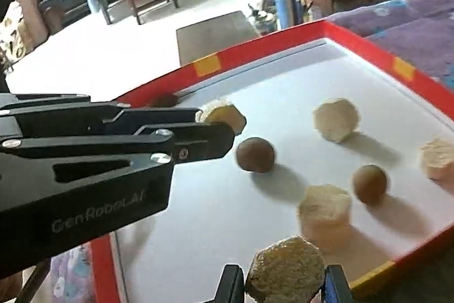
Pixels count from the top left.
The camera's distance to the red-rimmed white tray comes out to 19 cm.
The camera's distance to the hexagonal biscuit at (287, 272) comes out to 11 cm.
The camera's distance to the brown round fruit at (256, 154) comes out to 21 cm.
